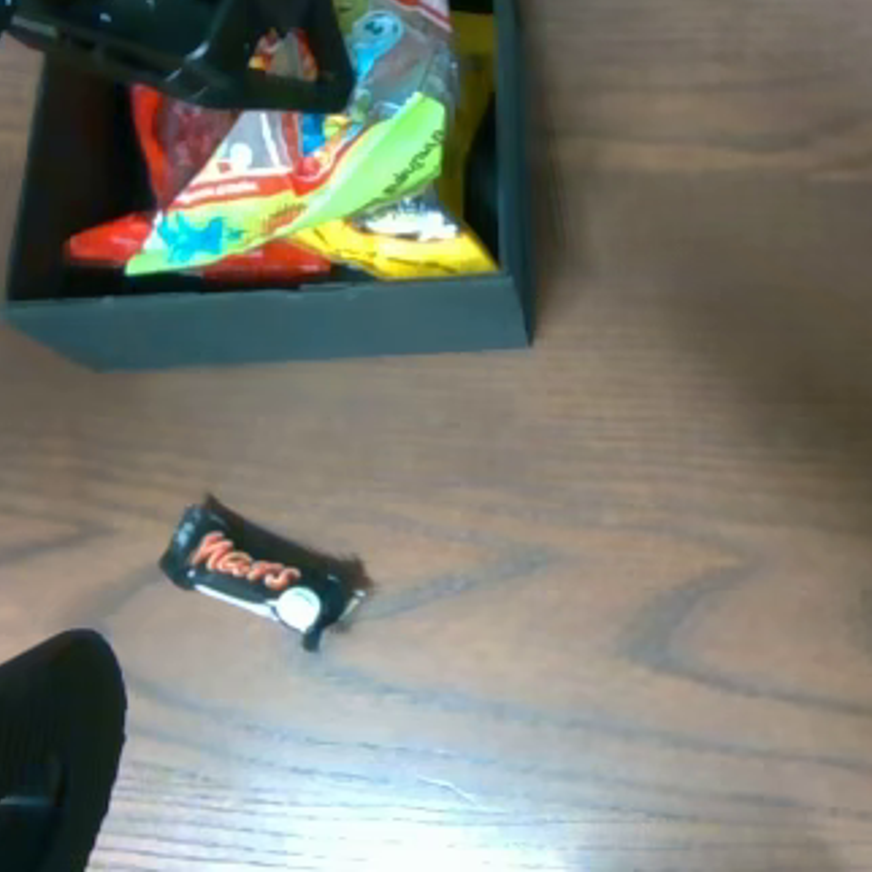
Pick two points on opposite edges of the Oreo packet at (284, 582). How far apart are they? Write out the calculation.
Actual size ≈ 8.1 cm
Endpoints: (178, 530), (348, 614)
Size in the image = sqrt((348 - 178)^2 + (614 - 530)^2) = 190 px
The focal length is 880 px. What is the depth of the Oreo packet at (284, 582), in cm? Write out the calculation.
Distance = focal length * actual size / size in the image = 880 * 8.1 / 190 = 37.5 cm
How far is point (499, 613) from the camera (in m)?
0.36
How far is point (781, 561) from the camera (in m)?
0.36
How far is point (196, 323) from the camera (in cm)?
34.9
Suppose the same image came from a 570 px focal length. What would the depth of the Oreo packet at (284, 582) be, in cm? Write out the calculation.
Distance = focal length * actual size / size in the image = 570 * 8.1 / 190 = 24.3 cm
